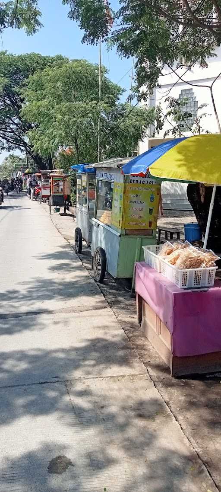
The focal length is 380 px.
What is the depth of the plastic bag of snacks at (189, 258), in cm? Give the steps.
Opposite edges: (176, 261), (203, 261)
Actual size ~ 27.4 cm
Size in pixels = 203 - 176 = 27 px
Distance = focal length * actual size / size in pixels = 380 * 27.4 / 27 = 385.6 cm
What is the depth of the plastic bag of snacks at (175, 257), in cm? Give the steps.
Opposite edges: (180, 249), (170, 264)
Actual size ~ 18.6 cm
Size in pixels = sqrt((180 - 170)**2 + (264 - 249)**2) = 18 px
Distance = focal length * actual size / size in pixels = 380 * 18.6 / 18 = 392.7 cm
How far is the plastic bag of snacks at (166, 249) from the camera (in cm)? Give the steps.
Opposite edges: (159, 256), (171, 244)
Actual size ~ 19.2 cm
Size in pixels = sqrt((171 - 159)**2 + (256 - 244)**2) = 17 px
Distance = focal length * actual size / size in pixels = 380 * 19.2 / 17 = 429.2 cm
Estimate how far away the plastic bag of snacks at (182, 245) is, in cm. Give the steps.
Opposite edges: (172, 245), (191, 244)
Actual size ~ 22.0 cm
Size in pixels = sqrt((191 - 172)**2 + (245 - 244)**2) = 19 px
Distance = focal length * actual size / size in pixels = 380 * 22.0 / 19 = 440.0 cm
